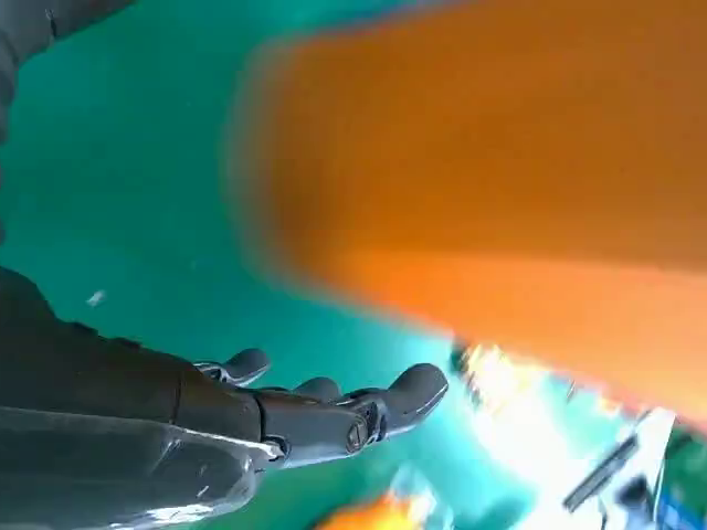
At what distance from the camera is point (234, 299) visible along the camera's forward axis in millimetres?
241

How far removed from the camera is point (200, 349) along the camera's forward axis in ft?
0.81

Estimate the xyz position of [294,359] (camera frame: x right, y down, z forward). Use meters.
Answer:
(-0.036, 0.057, 0.285)

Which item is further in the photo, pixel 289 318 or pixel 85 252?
pixel 289 318

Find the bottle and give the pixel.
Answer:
[544, 177]

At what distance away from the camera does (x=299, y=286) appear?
0.26m

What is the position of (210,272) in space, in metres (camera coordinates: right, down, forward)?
(-0.069, 0.003, 0.226)

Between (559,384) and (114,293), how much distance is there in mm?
456

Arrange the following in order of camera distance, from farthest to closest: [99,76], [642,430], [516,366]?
1. [642,430]
2. [516,366]
3. [99,76]

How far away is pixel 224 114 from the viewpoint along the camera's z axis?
7.60 inches

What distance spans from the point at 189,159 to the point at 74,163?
4.3 cm

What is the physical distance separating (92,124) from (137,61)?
28 millimetres

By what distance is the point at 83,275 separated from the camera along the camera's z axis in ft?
0.64

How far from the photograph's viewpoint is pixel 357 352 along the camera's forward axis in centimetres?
31.2

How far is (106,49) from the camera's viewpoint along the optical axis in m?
0.16

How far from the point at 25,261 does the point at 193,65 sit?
100 mm

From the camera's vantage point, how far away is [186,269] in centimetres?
21.8

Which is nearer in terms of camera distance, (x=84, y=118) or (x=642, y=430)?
(x=84, y=118)
